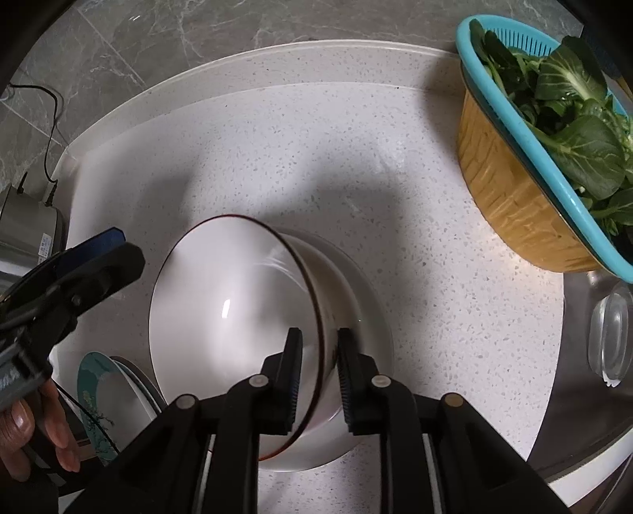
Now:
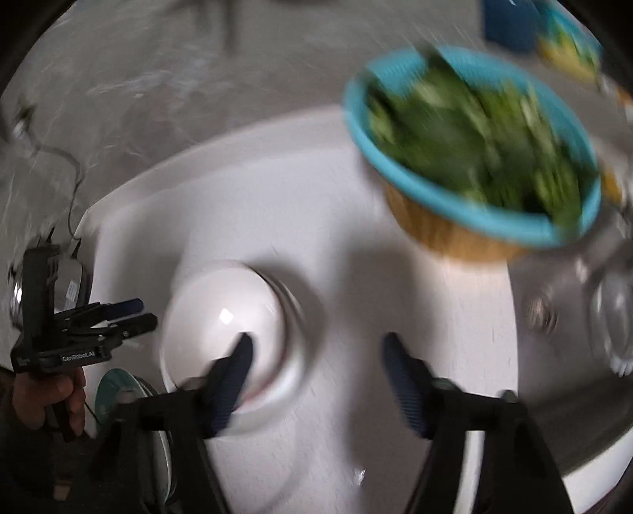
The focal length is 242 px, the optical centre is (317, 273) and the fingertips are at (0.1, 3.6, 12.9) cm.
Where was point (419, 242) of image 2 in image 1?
[488, 220]
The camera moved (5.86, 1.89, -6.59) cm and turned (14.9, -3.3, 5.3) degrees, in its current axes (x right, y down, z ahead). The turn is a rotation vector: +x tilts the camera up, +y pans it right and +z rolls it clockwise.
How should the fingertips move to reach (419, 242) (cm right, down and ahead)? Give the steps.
In image 1: (488, 220)
Lens distortion: too large to triangulate
Depth ~ 23.2 cm
Right of the camera ~ 10.5 cm
Down from the camera ~ -3.1 cm
Offset = (right, down, depth) - fingertips = (10.5, -3.1, 23.2) - (0.1, 3.6, 12.9) = (10.4, -6.7, 10.3) cm
Is that point where the fingertips would close? no
